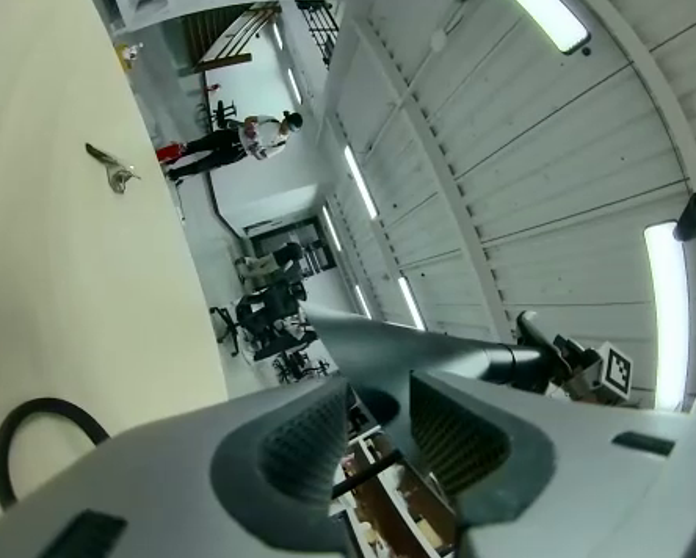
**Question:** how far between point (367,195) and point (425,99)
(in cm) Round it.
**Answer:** 159 cm

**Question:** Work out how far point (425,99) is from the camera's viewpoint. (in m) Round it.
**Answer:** 2.08 m

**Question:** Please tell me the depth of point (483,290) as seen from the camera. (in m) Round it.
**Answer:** 2.24 m

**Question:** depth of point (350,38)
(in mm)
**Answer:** 2507 mm

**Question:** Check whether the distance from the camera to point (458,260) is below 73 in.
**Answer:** no

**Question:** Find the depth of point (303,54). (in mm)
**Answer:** 3810 mm

